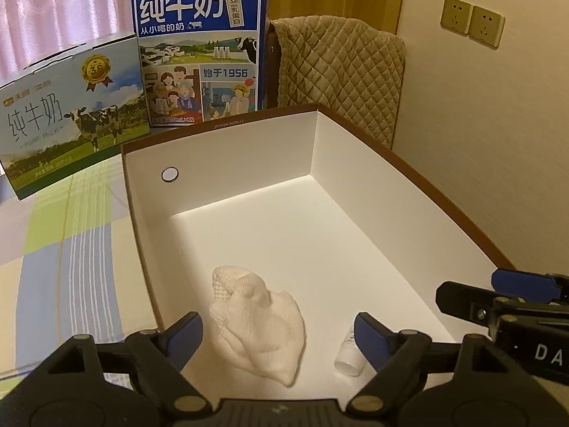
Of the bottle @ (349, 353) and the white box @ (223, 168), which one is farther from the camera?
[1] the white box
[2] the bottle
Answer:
[1]
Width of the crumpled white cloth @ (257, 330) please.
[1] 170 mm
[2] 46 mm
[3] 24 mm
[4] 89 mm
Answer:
[4]
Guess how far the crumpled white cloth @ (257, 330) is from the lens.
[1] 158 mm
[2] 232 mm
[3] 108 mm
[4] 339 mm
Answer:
[2]
